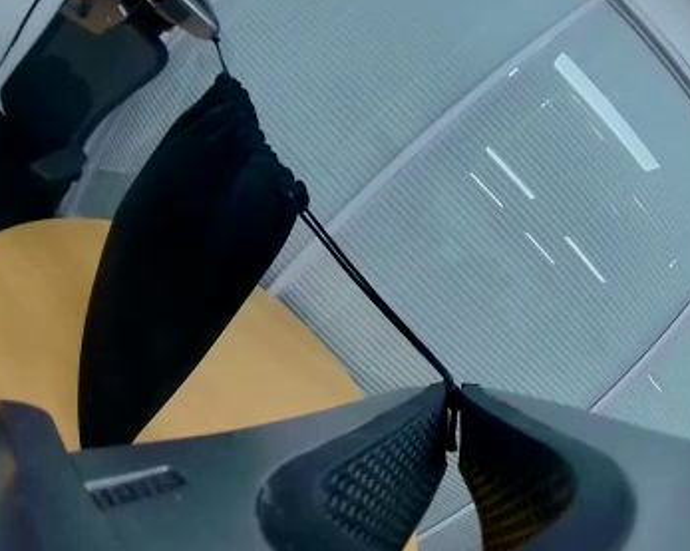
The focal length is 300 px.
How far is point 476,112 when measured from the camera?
2.498 ft

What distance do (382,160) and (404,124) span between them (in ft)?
0.43

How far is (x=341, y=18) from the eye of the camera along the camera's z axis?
839mm

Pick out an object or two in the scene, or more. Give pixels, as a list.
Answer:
- bag (179,261)
- cord (370,303)

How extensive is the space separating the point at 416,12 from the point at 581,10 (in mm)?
597

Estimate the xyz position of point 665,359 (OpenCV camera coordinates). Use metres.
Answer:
(1.117, 0.367, 0.677)

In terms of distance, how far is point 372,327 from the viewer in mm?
969

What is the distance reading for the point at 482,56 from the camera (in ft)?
2.37

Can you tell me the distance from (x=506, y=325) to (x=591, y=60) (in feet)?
3.15

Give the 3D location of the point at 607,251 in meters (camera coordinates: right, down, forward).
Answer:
(0.812, -0.057, 0.700)

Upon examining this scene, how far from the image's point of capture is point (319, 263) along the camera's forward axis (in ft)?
3.23

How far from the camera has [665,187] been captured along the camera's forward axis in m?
0.59

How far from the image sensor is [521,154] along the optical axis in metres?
0.74

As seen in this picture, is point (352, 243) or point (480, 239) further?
point (352, 243)

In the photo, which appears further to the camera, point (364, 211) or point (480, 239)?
point (364, 211)

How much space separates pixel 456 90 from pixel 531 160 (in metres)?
0.33

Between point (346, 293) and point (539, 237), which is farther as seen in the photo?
point (346, 293)

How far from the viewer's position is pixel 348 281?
966 mm
